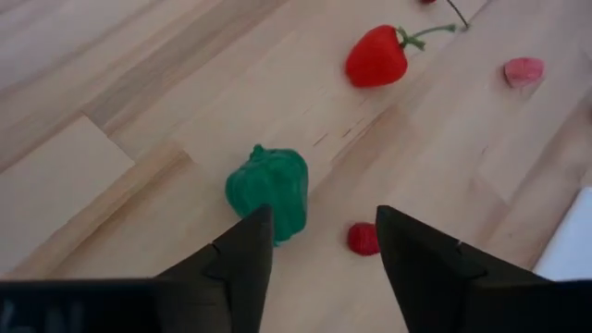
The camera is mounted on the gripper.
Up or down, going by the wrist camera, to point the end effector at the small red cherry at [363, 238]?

Down, as the camera sees it.

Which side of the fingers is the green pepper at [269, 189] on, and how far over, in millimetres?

Something like 26 mm to the left.

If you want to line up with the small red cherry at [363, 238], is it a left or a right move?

Should be right.

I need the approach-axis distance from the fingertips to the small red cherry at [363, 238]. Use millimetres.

82 mm from the fingertips.

